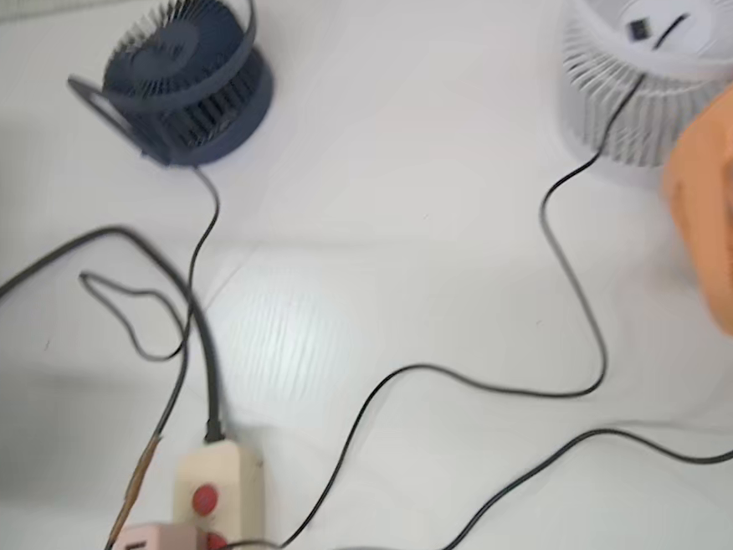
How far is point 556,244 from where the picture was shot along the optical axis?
14.79 inches

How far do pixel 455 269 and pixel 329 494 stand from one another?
16.3 centimetres

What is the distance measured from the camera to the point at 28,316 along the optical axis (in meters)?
0.505

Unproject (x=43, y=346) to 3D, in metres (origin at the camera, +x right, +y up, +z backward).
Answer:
(-0.267, -0.057, -0.482)

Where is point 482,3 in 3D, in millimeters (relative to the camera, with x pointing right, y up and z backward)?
(105, 224, -508)

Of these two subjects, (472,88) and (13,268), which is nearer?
(472,88)

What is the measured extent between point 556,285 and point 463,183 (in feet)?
0.346

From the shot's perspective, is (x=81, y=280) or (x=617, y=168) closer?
(x=617, y=168)

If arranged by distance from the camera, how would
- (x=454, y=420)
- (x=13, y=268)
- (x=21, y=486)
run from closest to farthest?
1. (x=454, y=420)
2. (x=21, y=486)
3. (x=13, y=268)

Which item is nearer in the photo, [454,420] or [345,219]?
[454,420]

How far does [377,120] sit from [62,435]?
340 millimetres

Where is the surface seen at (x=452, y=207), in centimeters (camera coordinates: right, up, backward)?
(6.5, 4.6, -41.7)

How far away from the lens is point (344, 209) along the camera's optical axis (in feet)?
1.470

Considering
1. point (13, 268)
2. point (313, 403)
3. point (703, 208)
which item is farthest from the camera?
point (13, 268)

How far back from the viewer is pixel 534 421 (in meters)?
0.329

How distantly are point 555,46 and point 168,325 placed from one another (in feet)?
1.226

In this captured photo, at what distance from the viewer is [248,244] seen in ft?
1.516

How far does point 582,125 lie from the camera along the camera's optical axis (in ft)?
1.247

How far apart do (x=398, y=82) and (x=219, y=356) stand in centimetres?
26.2

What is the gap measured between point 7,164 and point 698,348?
0.664m

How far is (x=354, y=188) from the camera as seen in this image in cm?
45.5

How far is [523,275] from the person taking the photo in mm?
373

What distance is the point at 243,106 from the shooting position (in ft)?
1.630
